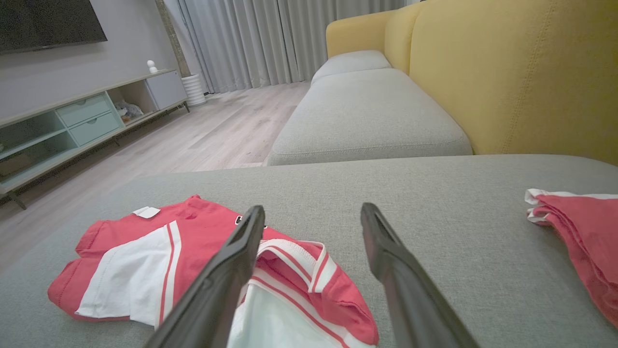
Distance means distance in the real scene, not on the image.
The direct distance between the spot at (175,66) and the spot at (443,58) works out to 334.0 centimeters.
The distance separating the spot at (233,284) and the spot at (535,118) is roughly 65.5 centimeters.
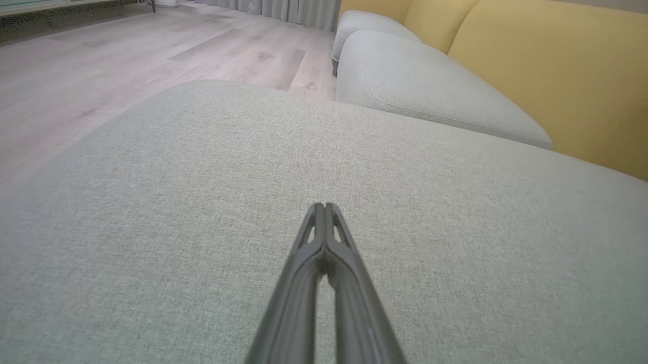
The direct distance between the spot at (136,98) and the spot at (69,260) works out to 115.2 centimeters.
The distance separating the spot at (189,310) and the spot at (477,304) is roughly 19.9 centimeters.
